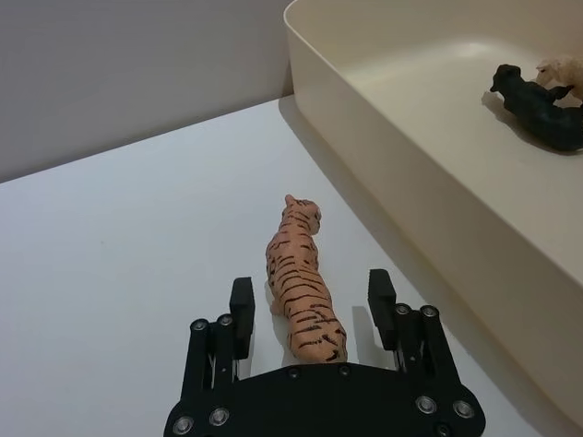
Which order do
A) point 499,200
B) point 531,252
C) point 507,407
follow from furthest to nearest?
point 499,200 → point 507,407 → point 531,252

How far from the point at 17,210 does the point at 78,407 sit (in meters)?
0.16

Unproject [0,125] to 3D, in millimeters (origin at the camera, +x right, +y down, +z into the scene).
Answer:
(-203, -65, 252)

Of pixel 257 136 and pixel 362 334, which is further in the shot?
pixel 257 136

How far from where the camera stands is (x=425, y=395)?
0.11 m

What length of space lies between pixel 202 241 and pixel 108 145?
13.6 cm

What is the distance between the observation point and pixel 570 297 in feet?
0.39

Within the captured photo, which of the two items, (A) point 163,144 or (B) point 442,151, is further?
(A) point 163,144

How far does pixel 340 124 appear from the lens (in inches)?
9.14

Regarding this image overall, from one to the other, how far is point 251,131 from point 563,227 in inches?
9.19

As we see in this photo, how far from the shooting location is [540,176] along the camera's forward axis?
25.5cm

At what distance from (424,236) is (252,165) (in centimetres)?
14.0

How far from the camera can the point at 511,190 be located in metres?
0.25

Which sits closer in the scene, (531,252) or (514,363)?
(531,252)

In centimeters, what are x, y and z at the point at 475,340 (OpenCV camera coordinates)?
(9.6, 6.4, 18.8)

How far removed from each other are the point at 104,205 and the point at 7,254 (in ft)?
0.21

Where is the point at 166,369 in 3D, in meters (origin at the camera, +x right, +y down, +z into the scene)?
(-0.062, 0.075, 0.182)

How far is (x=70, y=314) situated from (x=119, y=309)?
0.03 m

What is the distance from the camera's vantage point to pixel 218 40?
0.28 metres

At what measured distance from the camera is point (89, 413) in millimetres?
170

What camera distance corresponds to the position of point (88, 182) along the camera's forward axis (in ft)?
0.89

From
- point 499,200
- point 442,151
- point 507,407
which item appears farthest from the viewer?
point 442,151

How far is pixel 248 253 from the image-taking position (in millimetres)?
224
